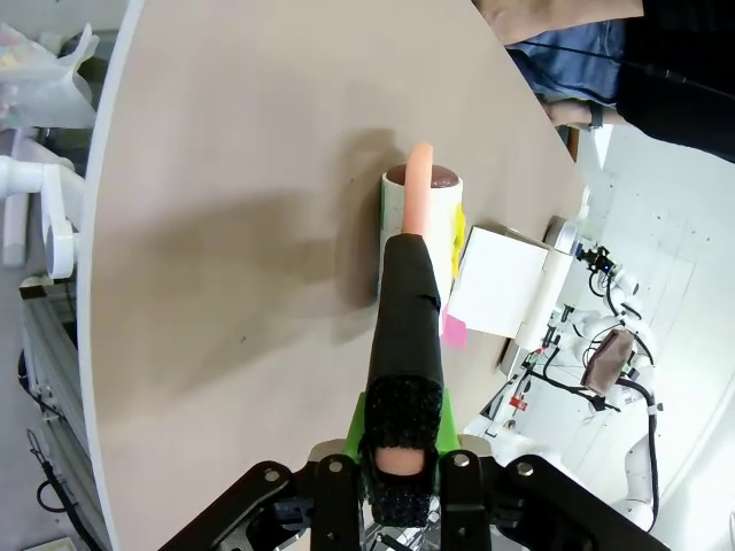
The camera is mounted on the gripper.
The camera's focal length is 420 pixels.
**Question:** closer one? the spot at (389, 127) / the spot at (361, 468)
a. the spot at (389, 127)
b. the spot at (361, 468)
**Answer:** b.

**Question:** Can you tell how far the spot at (558, 289) is from the camera?
a. 0.090 meters
b. 0.397 meters
c. 0.189 meters
d. 0.043 meters
**Answer:** b.

**Question:** What's the front-to-back distance from the spot at (193, 381) to the spot at (519, 133), relative to the camera?
a. 0.238 meters
b. 0.404 meters
**Answer:** a.

**Question:** How far apart are the spot at (389, 127) and the spot at (193, 381) in real space, point to point?
a. 0.112 meters
b. 0.256 meters
c. 0.170 meters
**Answer:** c.

**Question:** Give an estimate of the distance between the spot at (558, 289) and the spot at (519, 133).
a. 0.173 meters
b. 0.123 meters
**Answer:** a.

**Question:** What's the z-distance of the spot at (666, 395) from the camera?
a. 1.496 meters
b. 0.739 meters
c. 3.027 meters
**Answer:** c.

